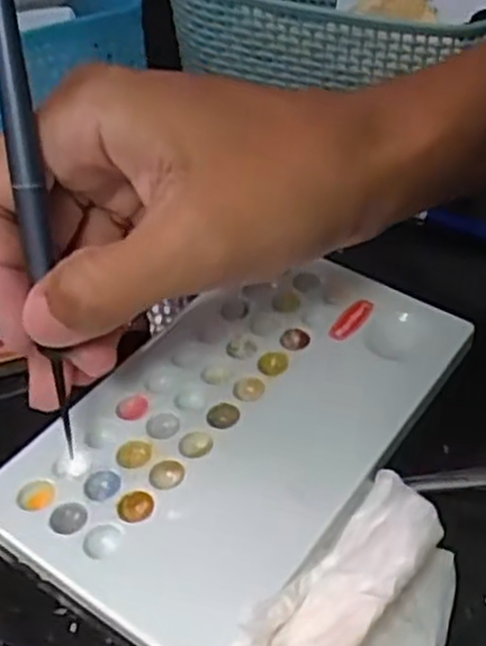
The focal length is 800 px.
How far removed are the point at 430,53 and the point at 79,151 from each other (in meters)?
0.20

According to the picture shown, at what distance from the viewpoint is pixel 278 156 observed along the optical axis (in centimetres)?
20.8

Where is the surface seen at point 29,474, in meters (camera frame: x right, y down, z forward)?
(-0.064, 0.046, 0.249)

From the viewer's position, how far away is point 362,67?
36.3 centimetres

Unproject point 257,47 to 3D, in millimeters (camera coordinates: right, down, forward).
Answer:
(8, -126, 373)

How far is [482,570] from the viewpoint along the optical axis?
22.5cm

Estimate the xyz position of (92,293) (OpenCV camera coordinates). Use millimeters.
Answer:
(-36, -7, 200)

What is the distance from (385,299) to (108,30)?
0.561ft

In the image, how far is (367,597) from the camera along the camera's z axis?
204mm

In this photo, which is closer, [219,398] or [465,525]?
[465,525]

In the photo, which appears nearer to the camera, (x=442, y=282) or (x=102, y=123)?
(x=102, y=123)

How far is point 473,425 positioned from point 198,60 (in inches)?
8.59

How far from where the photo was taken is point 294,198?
20.6cm

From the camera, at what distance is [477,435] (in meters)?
0.37

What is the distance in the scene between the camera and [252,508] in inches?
9.41

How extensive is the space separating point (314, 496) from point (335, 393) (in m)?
0.04

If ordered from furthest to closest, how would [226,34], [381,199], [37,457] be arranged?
1. [226,34]
2. [37,457]
3. [381,199]

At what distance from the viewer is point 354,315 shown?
289 millimetres

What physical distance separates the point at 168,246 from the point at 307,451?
8.8cm

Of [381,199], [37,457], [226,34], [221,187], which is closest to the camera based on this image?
[221,187]

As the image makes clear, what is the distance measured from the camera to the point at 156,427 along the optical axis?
26.0 centimetres

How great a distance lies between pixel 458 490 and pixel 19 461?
0.14 metres

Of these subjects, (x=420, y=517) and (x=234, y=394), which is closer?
(x=420, y=517)
